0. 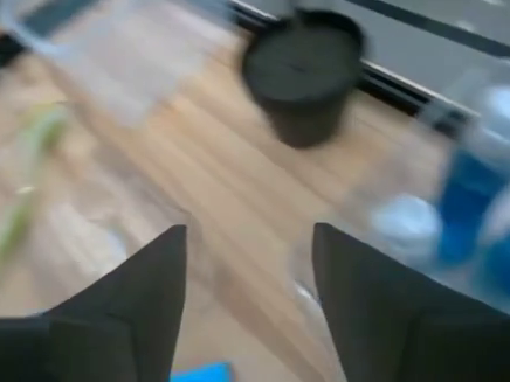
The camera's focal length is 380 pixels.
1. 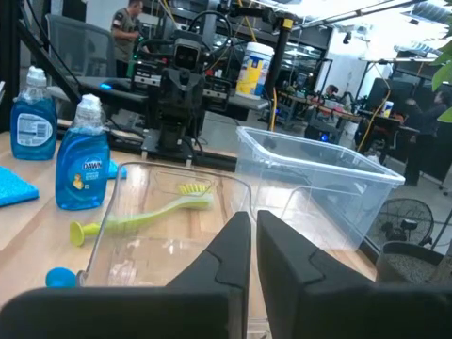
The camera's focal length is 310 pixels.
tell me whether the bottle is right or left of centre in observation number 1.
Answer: left
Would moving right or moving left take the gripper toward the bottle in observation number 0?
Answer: right
